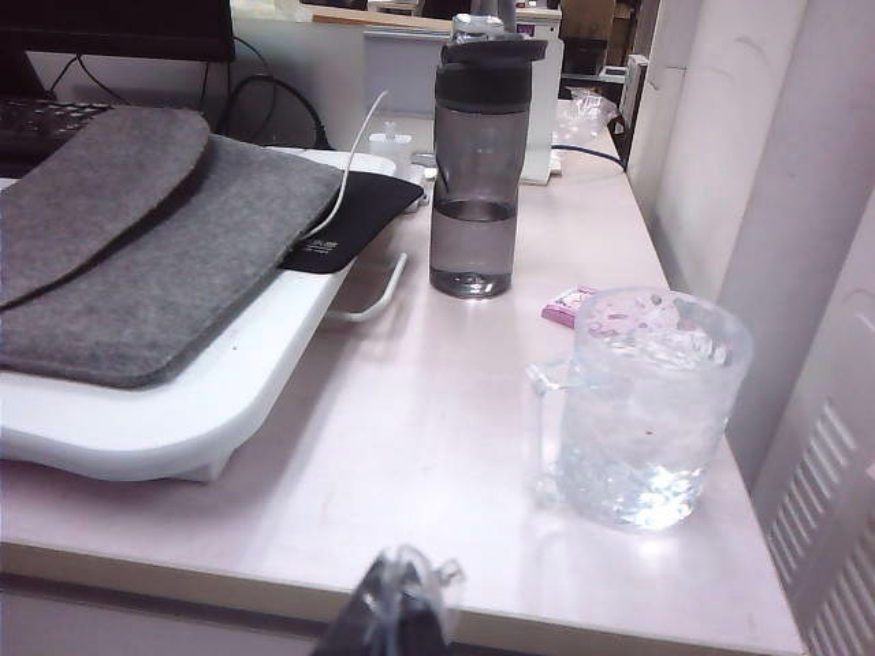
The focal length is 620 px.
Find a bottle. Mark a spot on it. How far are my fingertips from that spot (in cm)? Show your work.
Where the fingertips would meet: at (388, 578), depth ≈ 9.5 cm
Bottle: at (484, 74), depth ≈ 42.0 cm
Ahead = object depth − fingertip depth = 42.0 − 9.5 = 32.5 cm
Right of the fingertips ≈ 3.3 cm
Down from the fingertips ≈ -21.0 cm
Total distance = √(ahead² + right² + down²) = √(32.5² + 3.3² + (-21.0)²) = 38.8 cm
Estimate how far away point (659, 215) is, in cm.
76.6
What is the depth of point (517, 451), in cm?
35.2
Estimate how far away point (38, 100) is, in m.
0.628
